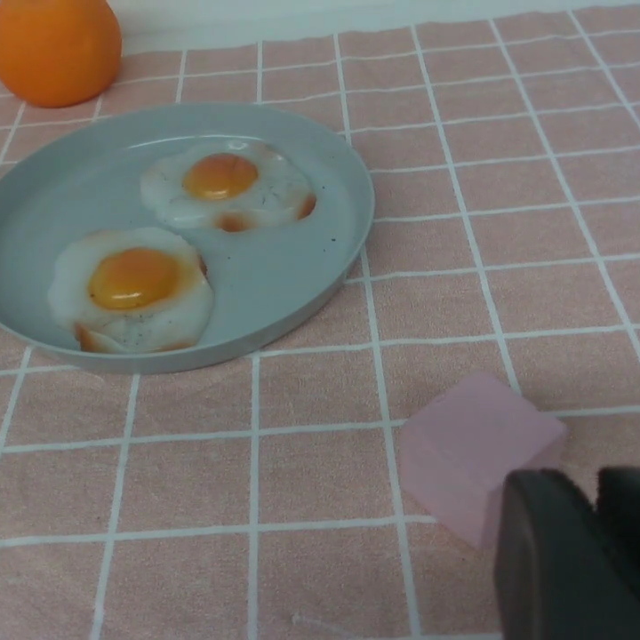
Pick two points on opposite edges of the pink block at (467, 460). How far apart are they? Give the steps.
Actual size ≈ 4.7 cm
Opposite edges: (428, 511), (520, 394)
Apparent size = √((520 - 428)² + (511 - 394)²) = 149 px
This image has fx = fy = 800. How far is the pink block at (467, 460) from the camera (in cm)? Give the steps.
Distance from the camera = focal length × actual size / apparent size = 800 × 4.7 / 149 = 25.2 cm
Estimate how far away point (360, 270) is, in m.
0.350
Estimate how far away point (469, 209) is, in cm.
37.1
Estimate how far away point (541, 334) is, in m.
0.312
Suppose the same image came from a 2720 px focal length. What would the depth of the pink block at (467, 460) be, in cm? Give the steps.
Distance from the camera = focal length × actual size / apparent size = 2720 × 4.7 / 149 = 85.8 cm
